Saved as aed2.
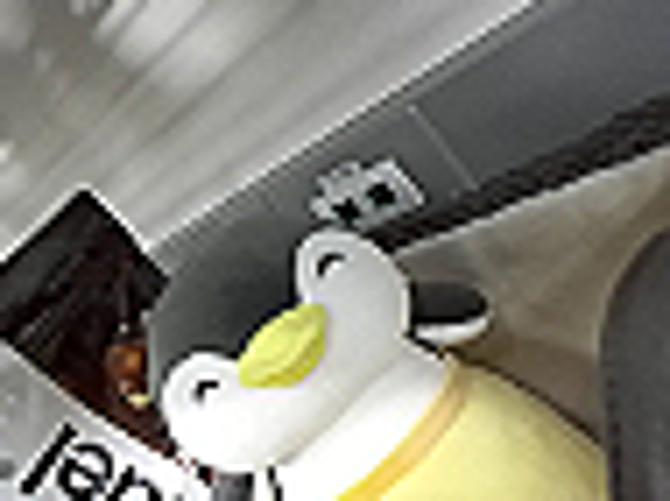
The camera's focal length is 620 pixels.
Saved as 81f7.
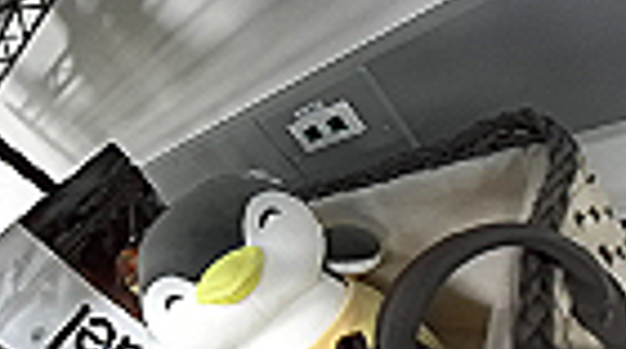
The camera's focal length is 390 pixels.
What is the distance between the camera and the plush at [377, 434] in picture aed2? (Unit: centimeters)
23.0 centimeters

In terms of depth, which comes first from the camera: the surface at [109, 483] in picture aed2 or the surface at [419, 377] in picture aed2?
the surface at [419, 377] in picture aed2

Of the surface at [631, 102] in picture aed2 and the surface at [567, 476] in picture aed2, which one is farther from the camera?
the surface at [631, 102] in picture aed2

